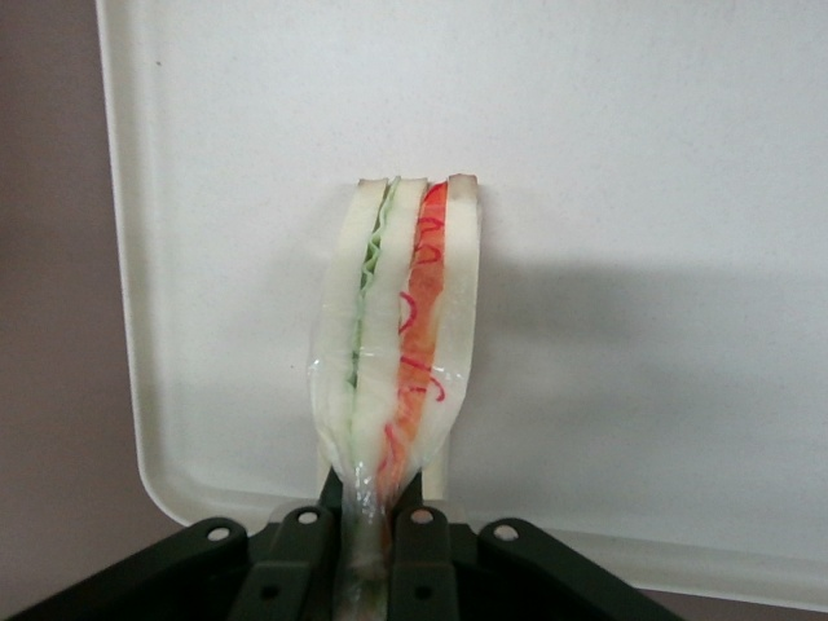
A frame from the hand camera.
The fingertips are 7.2 centimetres off the work surface.
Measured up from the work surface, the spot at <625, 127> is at 0.0 centimetres.
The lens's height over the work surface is 21.3 centimetres.
